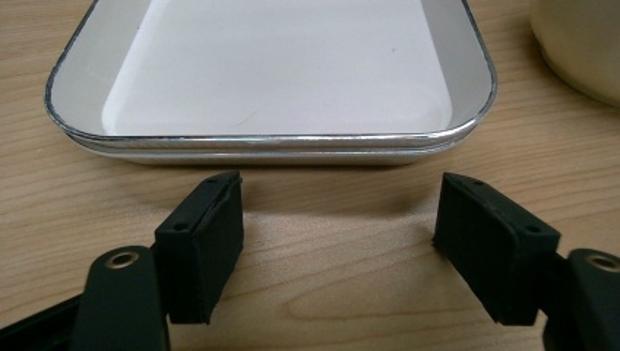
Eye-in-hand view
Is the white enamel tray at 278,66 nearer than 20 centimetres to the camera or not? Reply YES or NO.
YES.
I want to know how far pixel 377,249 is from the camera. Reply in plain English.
From the lens, pixel 377,249 is about 10.3 centimetres away.
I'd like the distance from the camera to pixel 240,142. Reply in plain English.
The estimated depth of pixel 240,142 from the camera is 9.1 centimetres.
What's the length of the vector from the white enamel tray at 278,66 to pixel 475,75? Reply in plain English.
Going straight from the white enamel tray at 278,66 to pixel 475,75 covers 7.9 centimetres.
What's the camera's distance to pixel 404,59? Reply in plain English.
The distance between the lens and pixel 404,59 is 14.1 centimetres.
